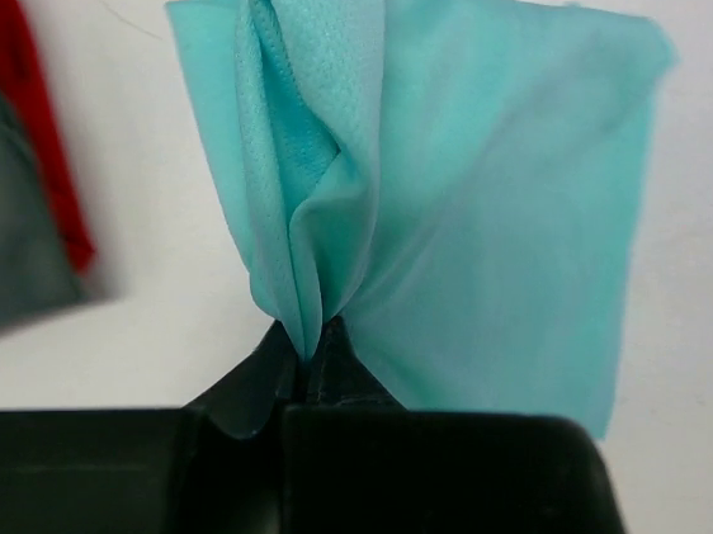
Query: Estimate how far from the lens pixel (618, 34) is. Give it in m.
Result: 0.250 m
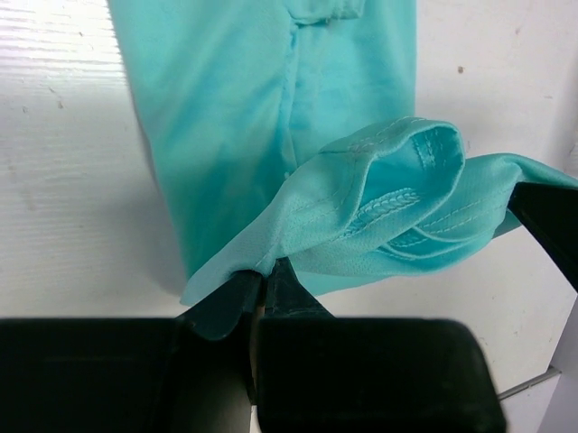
Query: Estimate how far from the lens pixel (289, 206) is. Give it in m.
Result: 0.128 m
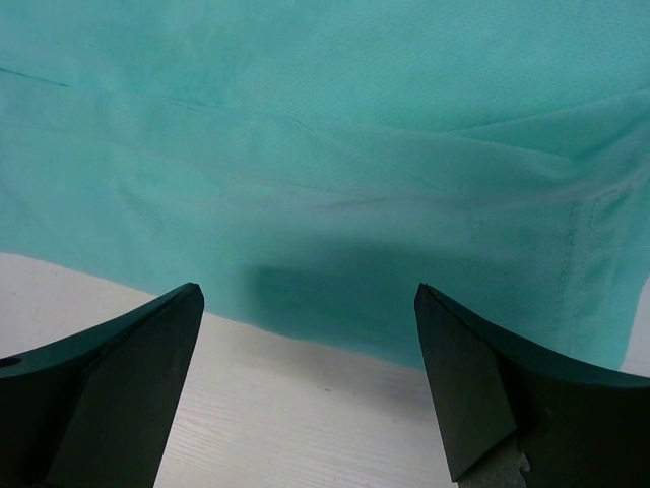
Query: Estimate how far from the lens pixel (106, 136) is. Give it in m.
Result: 0.194 m
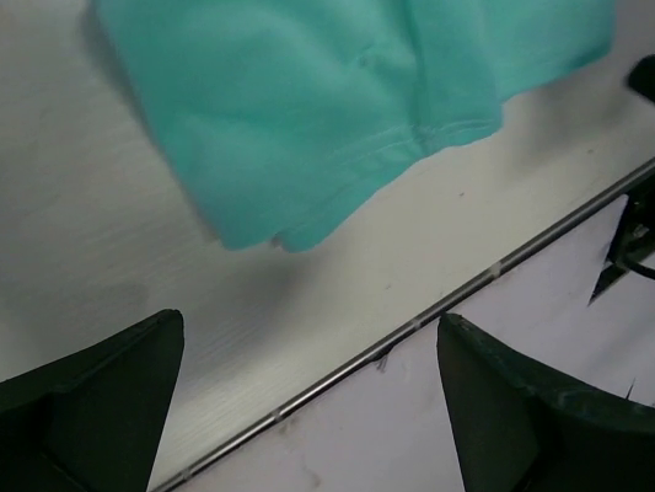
Query: Estimate how far from the lens pixel (649, 27) is. Give it in m.
Result: 0.268 m
